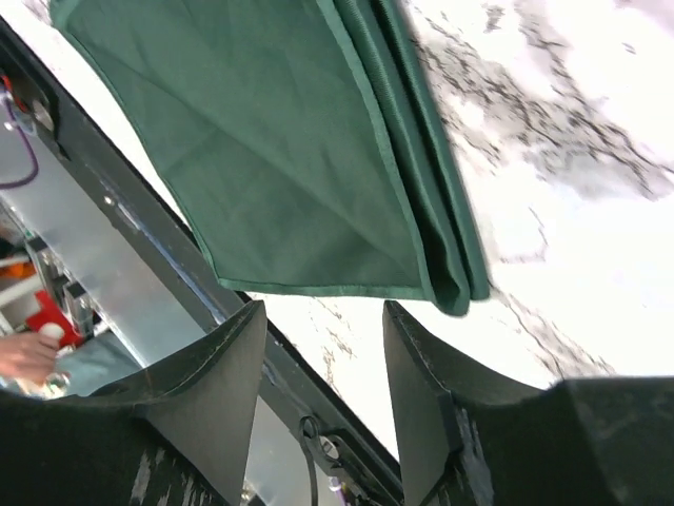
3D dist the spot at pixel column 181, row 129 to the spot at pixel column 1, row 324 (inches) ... 85.1
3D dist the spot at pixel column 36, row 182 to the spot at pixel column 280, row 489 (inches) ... 23.1
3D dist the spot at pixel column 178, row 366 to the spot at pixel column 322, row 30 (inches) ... 5.7
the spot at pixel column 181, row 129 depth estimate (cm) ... 27.4
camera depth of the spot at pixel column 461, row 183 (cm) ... 16.7
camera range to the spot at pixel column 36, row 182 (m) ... 0.597
